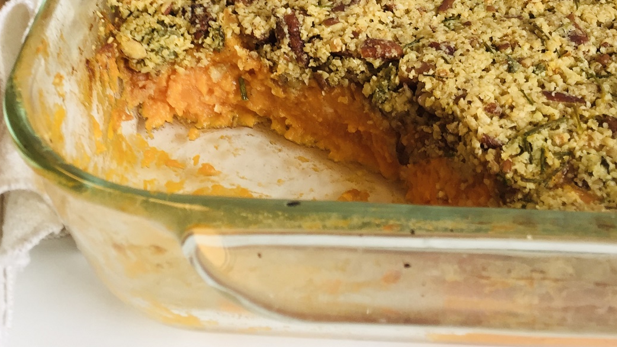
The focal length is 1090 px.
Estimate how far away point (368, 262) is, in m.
0.285
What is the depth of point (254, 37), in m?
0.365
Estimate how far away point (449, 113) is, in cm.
33.5
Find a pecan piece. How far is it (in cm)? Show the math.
Position in the image: (293, 37)
Edge pixels: (283, 15), (304, 66)
Size in the image = √((304 − 283)² + (66 − 15)²) = 55 px
Real size ≈ 1.8 cm
Distance = focal length × real size ÷ size in the image = 1090 × 1.8 ÷ 55 = 35.7 cm
